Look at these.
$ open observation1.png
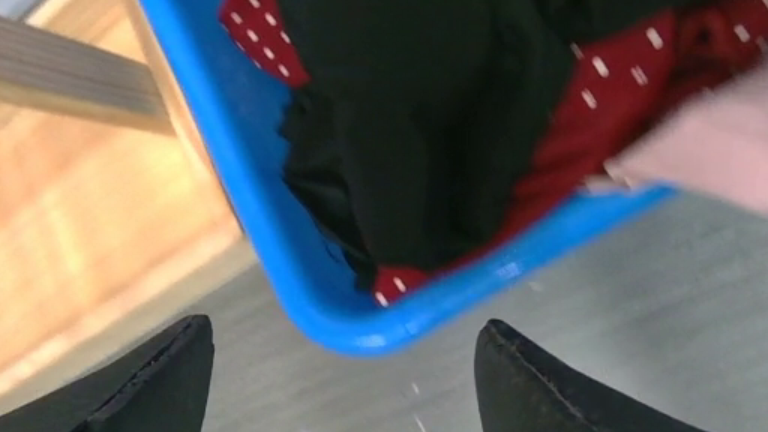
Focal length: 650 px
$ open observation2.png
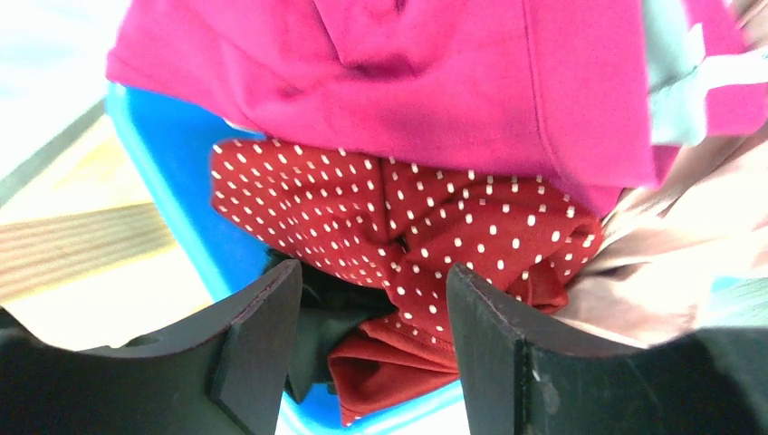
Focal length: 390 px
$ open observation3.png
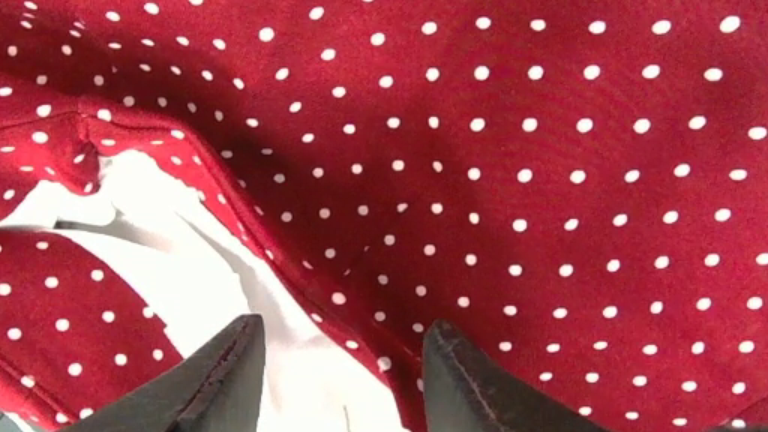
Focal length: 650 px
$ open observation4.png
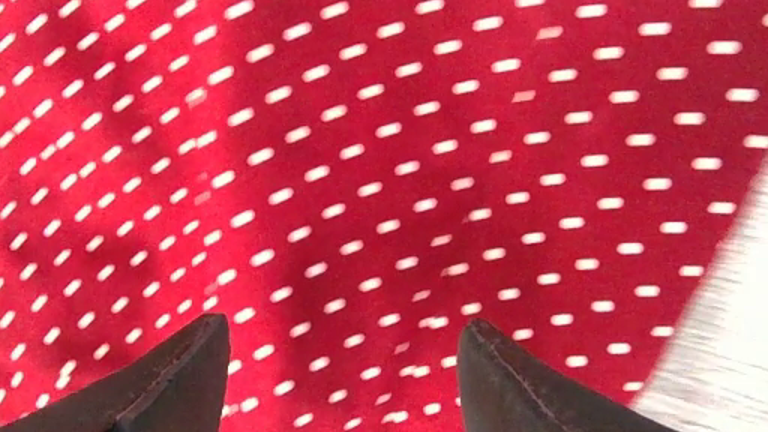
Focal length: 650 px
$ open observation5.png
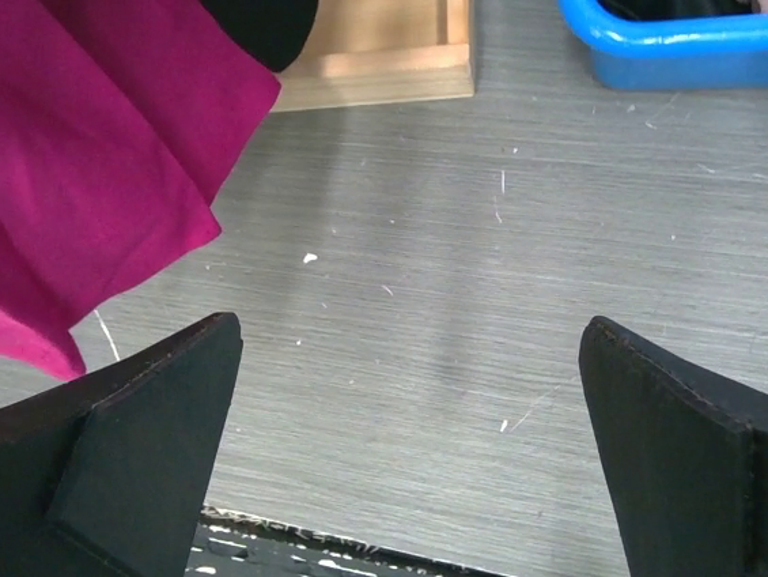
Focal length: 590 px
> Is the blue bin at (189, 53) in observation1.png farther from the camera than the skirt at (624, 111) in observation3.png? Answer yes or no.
Yes
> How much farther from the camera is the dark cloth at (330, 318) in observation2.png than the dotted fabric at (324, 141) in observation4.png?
7.0 cm
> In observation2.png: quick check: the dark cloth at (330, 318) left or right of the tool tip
Left
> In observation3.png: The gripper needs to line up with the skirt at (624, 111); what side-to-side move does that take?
6.5 cm right
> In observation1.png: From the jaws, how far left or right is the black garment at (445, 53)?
3.1 cm right
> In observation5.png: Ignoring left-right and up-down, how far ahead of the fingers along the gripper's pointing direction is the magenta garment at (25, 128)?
8.7 cm
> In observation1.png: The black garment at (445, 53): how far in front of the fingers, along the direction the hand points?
9.0 cm
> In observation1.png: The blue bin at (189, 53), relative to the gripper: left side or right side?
Left
